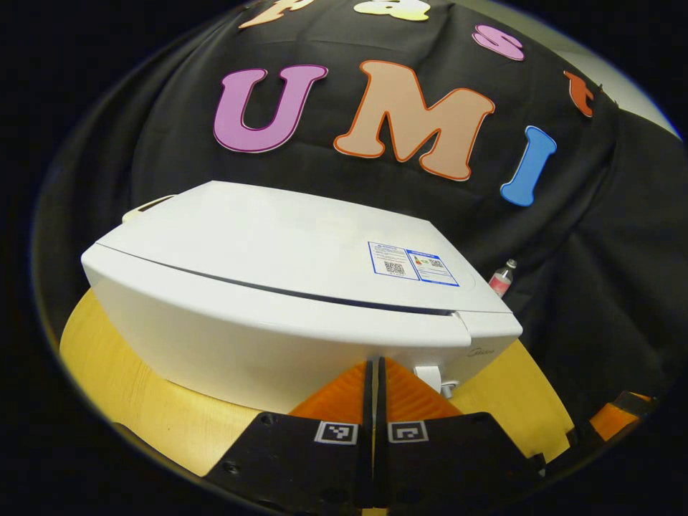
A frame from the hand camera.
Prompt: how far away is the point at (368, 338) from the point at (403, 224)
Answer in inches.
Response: about 8.5 inches

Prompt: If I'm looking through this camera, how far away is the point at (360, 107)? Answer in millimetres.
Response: about 412 millimetres

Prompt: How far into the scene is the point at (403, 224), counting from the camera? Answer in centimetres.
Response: about 29.9 centimetres

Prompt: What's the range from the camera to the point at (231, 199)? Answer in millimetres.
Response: about 253 millimetres

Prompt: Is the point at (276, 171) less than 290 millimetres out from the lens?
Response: no

